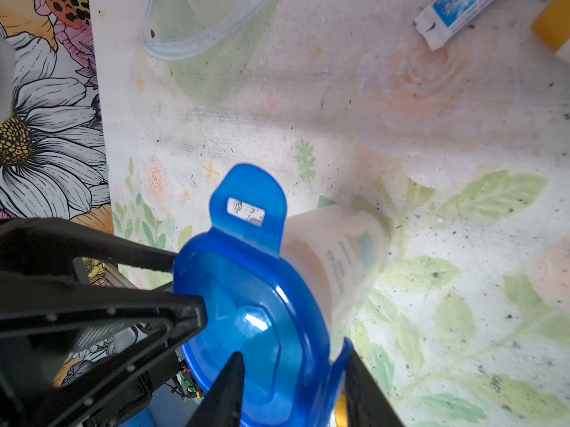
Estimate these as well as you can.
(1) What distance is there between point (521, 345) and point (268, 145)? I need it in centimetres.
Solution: about 25.9 cm
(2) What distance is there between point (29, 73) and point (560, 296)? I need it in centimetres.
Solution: about 71.6 cm
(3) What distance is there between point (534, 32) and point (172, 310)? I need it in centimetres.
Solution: about 23.4 cm
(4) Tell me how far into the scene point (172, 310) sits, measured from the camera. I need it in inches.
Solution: about 3.9 in
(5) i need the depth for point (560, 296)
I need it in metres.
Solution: about 0.146 m
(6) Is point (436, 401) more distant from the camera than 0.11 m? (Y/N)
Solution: Y
